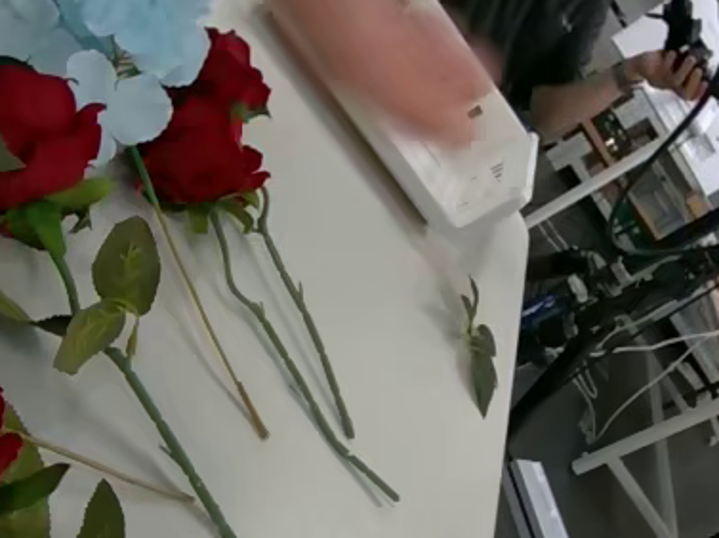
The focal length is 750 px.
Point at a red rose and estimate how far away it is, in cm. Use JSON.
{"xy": [46, 124], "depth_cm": 33.6}
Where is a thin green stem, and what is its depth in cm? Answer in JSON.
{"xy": [294, 290], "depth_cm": 55.8}
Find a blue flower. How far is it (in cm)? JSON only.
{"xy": [132, 107], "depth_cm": 40.0}
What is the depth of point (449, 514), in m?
0.592
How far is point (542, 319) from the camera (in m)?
1.156
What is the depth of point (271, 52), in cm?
74.9
